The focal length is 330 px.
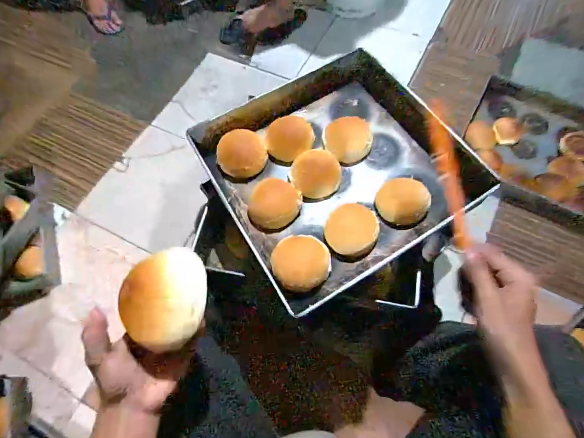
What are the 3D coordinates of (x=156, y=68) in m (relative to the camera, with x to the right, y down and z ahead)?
(-0.656, -0.730, 1.628)

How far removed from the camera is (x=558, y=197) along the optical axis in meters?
1.04

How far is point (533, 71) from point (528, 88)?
0.06 m

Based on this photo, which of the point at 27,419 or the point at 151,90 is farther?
the point at 151,90

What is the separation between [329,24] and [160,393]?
156.8 centimetres

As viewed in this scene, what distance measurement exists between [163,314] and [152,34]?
164.0 cm

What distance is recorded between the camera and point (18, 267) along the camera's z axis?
981 millimetres

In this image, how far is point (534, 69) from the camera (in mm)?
1194

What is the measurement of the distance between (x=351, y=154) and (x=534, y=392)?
0.47 metres

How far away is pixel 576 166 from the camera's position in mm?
994

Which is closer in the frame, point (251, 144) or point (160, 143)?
point (251, 144)

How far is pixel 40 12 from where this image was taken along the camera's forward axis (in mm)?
1344

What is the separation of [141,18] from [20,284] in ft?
4.02

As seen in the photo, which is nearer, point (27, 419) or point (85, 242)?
point (27, 419)

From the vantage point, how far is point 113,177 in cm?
114.4

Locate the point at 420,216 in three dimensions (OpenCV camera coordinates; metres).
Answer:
(0.232, -0.004, 0.593)

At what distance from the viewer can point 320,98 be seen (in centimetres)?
73.4

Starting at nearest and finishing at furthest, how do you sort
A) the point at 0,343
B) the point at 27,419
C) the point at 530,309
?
the point at 530,309, the point at 27,419, the point at 0,343

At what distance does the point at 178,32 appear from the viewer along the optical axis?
1548 mm

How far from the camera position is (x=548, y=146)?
109.8 centimetres

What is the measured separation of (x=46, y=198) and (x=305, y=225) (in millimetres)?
960

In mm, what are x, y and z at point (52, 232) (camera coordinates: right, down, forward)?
(-740, 41, 1050)

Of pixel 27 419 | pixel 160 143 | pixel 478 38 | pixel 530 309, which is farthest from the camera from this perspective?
pixel 478 38
